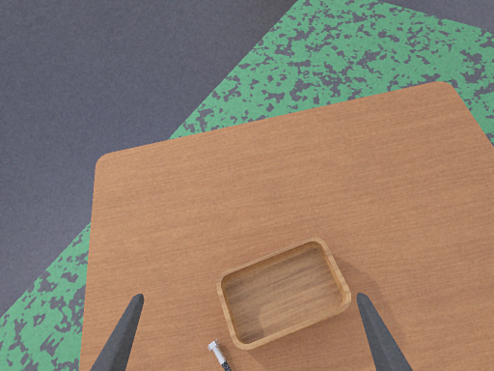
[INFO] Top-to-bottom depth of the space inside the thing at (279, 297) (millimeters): 18
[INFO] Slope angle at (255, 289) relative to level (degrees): 0
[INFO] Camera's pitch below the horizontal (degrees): 62
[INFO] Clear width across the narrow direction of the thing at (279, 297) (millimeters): 48
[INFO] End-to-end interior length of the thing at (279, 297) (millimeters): 79
